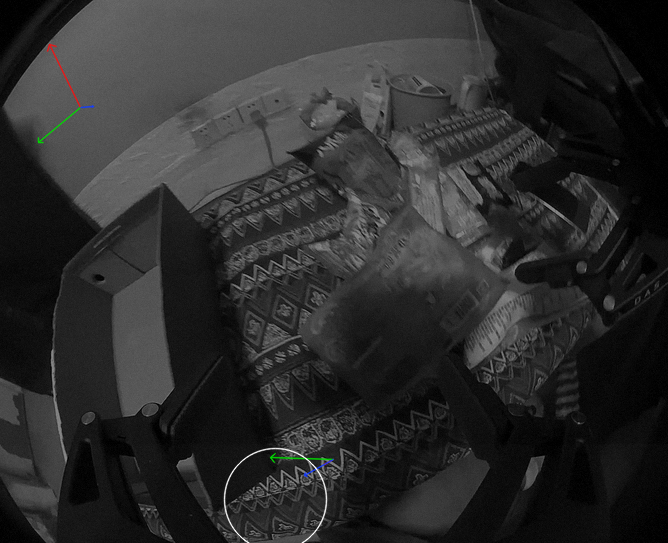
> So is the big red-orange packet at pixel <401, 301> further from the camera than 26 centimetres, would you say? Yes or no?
no
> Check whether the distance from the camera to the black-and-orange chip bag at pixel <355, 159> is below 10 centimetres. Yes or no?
no
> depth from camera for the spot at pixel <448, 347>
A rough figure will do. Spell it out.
seventeen centimetres
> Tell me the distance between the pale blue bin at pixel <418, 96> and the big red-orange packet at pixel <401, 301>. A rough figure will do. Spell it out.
eighty centimetres
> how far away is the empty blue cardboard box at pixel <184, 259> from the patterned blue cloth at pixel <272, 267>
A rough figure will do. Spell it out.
ten centimetres
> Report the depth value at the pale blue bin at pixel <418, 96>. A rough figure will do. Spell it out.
sixty-three centimetres
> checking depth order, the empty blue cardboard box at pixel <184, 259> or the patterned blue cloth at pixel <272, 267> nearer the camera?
the empty blue cardboard box
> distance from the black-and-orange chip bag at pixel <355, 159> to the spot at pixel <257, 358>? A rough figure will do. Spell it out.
twenty-two centimetres
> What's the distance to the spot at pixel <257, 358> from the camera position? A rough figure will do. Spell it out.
twenty-three centimetres
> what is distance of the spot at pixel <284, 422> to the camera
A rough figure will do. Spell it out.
twenty centimetres
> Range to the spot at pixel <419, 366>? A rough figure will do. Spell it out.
eighteen centimetres
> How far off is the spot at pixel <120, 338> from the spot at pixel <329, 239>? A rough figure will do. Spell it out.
thirty-four centimetres
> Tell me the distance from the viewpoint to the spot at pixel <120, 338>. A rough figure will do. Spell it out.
twenty-eight centimetres
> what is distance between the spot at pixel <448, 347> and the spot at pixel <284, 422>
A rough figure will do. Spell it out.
fifteen centimetres
